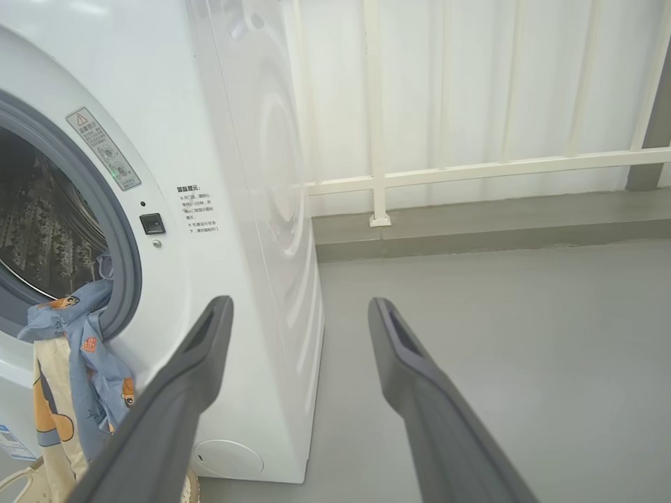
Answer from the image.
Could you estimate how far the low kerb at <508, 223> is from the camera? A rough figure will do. ~121 centimetres.
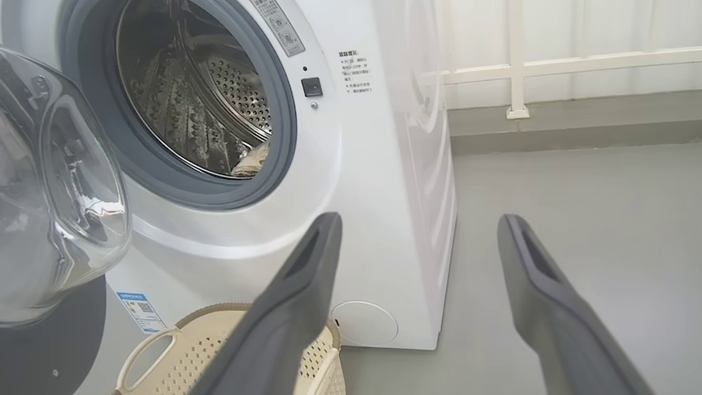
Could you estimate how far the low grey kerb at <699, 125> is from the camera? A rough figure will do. ~101 centimetres.
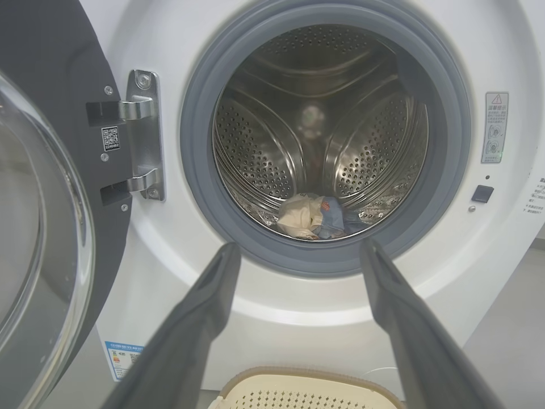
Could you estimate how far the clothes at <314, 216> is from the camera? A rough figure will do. ~51 centimetres.
